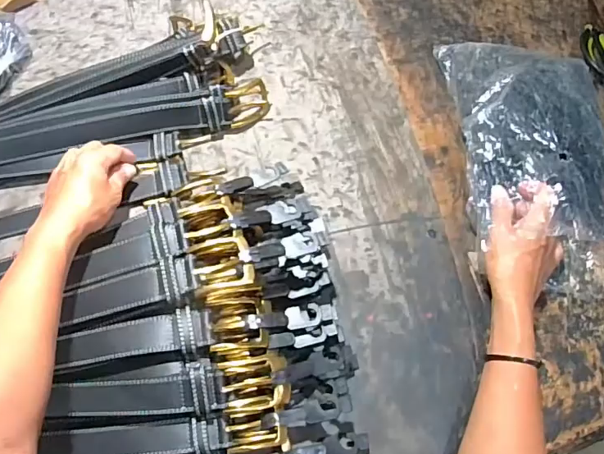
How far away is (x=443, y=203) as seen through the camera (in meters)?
0.554

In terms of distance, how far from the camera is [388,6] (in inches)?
27.65

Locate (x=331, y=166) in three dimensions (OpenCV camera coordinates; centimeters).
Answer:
(3.5, -6.7, 57.0)

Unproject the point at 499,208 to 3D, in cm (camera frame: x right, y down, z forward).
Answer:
(20.9, -1.9, 49.7)

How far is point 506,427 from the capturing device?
38.6 centimetres

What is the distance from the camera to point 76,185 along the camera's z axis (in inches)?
17.09

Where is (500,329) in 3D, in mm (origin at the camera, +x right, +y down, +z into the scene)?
(195, 91, 446)

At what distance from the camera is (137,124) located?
55.5cm

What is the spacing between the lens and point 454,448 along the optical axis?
16.96 inches

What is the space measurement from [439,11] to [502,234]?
40.3 centimetres

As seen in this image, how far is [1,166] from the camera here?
0.539m

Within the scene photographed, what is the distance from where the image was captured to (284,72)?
63.3cm

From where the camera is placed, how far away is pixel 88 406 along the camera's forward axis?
403mm
